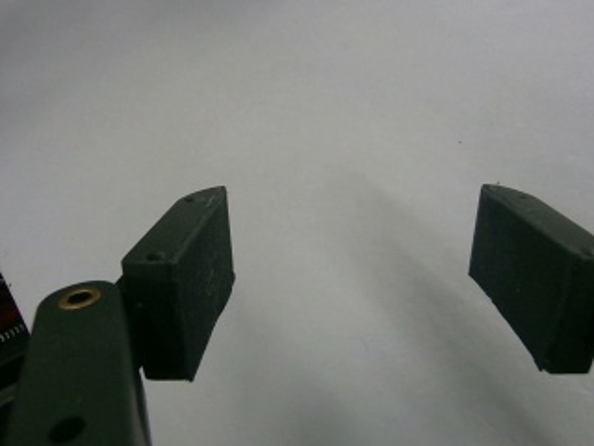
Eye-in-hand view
1. Give the depth of the spot at pixel (565,305) relative to the camera. Roughly is fine. Tell me briefly.
Roughly 70 millimeters from the viewpoint.
2. Please report the distance between the lens and the spot at pixel (361,316). Roughly is fine. Tell me briefly.
Close to 162 millimeters.
3. In this photo, does the spot at pixel (162,318) lie less than 100 millimeters from the point the shot was taken from?
yes
